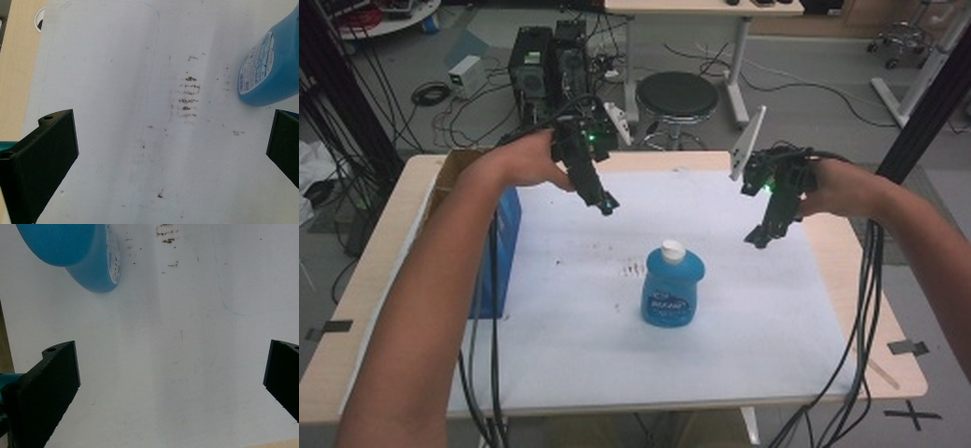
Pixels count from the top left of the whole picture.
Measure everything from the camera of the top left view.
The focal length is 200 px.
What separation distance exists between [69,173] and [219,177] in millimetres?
227

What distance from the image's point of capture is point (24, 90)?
36.9 centimetres

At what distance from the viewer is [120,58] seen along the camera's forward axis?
326 mm

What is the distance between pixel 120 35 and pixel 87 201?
26.7 centimetres

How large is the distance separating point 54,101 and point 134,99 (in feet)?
0.44

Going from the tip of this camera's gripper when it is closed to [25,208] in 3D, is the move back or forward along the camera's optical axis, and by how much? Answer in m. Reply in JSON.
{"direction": "back", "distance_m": 0.050}

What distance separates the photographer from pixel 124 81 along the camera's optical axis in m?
0.32

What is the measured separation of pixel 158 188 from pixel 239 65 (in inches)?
8.60

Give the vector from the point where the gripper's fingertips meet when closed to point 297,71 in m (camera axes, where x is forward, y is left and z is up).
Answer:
(0.040, -0.103, 0.039)

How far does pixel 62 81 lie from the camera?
337 millimetres

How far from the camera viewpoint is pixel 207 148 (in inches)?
11.56

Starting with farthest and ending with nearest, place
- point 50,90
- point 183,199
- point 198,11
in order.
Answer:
1. point 50,90
2. point 198,11
3. point 183,199

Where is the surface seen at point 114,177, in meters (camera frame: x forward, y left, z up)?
(0.310, 0.053, -0.100)

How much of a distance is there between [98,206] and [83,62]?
22.8 cm

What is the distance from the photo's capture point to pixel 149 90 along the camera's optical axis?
314mm

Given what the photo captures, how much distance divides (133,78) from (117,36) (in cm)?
7.6

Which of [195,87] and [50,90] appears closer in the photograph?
[195,87]

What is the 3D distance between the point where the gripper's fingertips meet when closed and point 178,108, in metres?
0.20

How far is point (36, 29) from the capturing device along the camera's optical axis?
376 mm

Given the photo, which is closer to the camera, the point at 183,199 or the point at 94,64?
the point at 183,199

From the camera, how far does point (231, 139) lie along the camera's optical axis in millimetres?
290

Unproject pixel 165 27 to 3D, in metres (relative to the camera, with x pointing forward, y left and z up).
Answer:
(0.319, -0.026, 0.133)

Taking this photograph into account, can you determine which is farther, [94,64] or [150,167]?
[94,64]

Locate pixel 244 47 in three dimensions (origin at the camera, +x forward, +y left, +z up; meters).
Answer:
(0.298, -0.142, 0.097)

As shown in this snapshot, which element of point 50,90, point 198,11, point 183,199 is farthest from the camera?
point 50,90

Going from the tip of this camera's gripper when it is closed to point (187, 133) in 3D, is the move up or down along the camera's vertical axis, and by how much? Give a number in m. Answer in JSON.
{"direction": "down", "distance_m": 0.024}

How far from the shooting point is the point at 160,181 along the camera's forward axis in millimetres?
300
